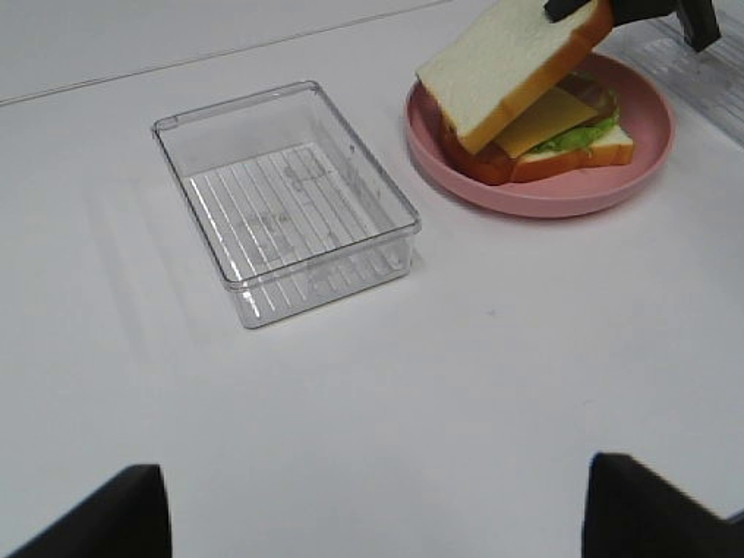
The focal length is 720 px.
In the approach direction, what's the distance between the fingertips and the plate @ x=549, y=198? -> around 40.8 centimeters
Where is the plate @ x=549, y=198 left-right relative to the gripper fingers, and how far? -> 13.2 centimeters right
